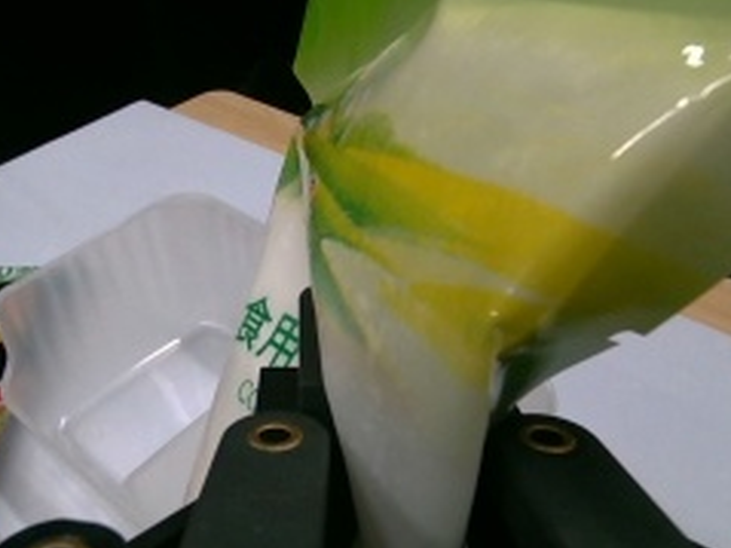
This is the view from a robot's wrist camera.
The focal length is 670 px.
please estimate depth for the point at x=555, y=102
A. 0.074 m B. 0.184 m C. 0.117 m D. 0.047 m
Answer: A
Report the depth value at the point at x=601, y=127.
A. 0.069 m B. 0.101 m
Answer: A
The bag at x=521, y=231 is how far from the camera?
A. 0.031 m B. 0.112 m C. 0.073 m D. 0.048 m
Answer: C
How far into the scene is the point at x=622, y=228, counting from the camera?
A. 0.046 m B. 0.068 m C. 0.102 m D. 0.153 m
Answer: B
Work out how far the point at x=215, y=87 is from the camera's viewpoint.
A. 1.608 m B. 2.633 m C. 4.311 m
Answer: A
